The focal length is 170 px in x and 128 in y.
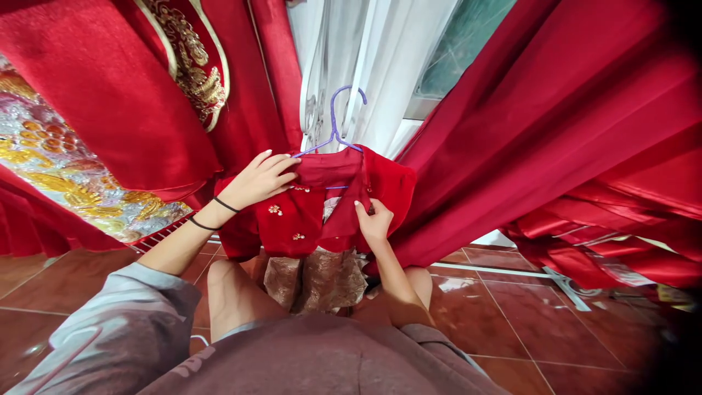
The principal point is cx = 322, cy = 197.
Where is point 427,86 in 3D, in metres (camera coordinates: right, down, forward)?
(0.327, -0.462, 0.540)

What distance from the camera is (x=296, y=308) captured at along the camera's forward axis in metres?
0.814

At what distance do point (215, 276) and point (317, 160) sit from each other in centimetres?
55.2

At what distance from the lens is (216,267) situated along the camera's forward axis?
0.552 meters

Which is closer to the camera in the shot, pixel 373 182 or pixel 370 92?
pixel 373 182

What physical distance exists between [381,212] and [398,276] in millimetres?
154

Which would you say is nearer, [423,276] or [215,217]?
[215,217]

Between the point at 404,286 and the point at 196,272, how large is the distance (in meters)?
1.183

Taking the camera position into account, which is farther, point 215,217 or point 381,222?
point 381,222

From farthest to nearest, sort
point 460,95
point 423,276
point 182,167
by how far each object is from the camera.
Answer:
point 423,276
point 460,95
point 182,167

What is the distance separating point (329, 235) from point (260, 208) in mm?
186

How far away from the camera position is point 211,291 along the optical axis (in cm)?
48.4

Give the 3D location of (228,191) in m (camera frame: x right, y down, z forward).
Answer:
(-0.148, -0.015, 0.274)

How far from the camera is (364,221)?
0.317m

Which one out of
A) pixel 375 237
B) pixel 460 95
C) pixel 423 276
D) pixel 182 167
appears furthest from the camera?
pixel 423 276

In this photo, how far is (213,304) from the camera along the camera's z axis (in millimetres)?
454

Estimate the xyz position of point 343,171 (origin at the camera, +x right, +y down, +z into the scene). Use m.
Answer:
(0.041, -0.070, 0.337)

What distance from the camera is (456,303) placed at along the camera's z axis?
3.325 ft

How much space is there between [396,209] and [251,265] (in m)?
0.987

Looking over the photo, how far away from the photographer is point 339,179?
364 mm

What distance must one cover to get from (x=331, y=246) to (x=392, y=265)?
0.245m

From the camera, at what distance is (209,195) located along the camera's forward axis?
0.343 meters

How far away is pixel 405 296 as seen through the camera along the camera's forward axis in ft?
0.970
